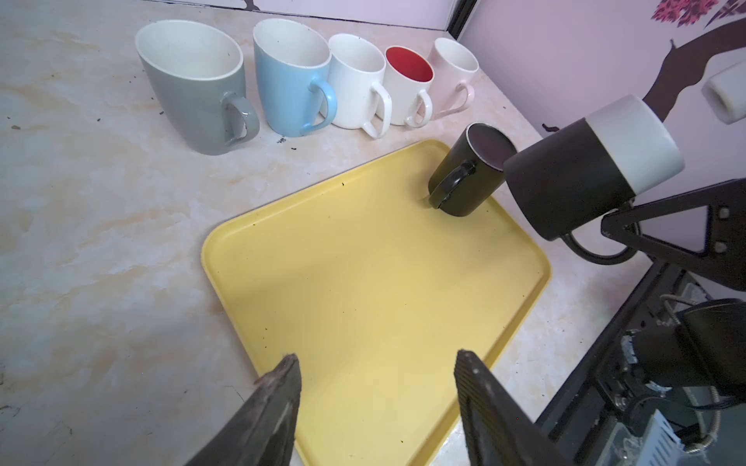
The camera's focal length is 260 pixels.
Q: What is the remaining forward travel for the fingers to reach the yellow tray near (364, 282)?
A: 166 mm
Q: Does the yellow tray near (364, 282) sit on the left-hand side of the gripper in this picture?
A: Yes
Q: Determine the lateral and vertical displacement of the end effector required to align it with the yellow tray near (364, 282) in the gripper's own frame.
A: Left 13 mm, down 96 mm
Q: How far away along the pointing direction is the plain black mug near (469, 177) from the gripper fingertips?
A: 239 mm
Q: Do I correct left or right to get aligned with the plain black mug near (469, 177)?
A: Right
